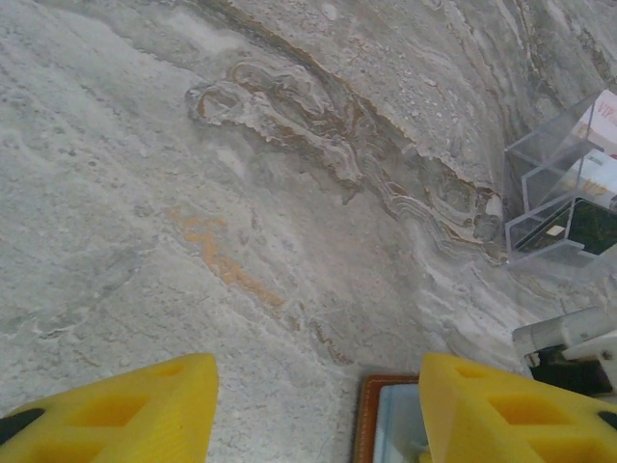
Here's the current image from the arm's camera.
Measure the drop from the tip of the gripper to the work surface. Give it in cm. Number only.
9.7
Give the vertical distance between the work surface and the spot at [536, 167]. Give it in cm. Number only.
2.5
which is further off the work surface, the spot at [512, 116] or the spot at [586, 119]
spot at [586, 119]
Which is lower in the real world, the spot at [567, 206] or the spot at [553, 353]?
spot at [567, 206]
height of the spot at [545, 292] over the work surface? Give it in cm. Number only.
0.0
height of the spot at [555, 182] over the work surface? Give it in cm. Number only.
4.0
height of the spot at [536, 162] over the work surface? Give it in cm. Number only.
2.6
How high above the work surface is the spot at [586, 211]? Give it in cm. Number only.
4.8
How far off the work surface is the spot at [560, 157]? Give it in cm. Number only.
4.2
